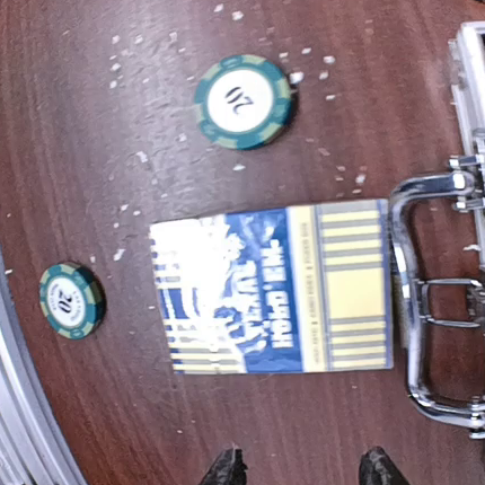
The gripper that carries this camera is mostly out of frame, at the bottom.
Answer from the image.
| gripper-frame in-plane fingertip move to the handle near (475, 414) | 7.1cm to the right / 2.5cm down |
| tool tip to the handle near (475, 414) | 8.4cm |
